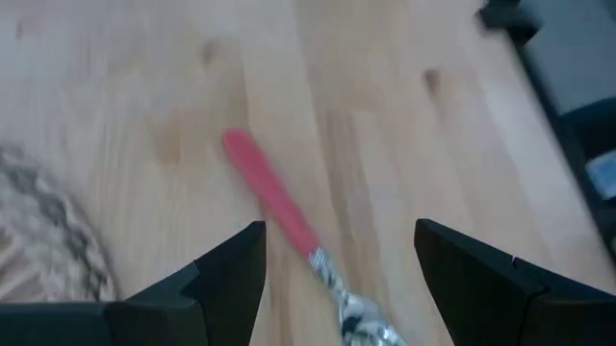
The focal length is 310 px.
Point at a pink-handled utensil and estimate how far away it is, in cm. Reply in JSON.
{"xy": [367, 330], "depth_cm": 17.9}
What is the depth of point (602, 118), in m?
0.26
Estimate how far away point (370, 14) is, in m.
0.27
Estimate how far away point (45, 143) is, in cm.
19.6
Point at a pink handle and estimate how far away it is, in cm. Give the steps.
Pixel: (246, 157)
Endpoints: (228, 130), (314, 249)
Apparent size = √((314 − 228)² + (249 − 130)²) = 147 px
Actual size ≈ 9.8 cm
Distance from the camera = focal length × actual size ÷ apparent size = 310 × 9.8 ÷ 147 = 20.7 cm
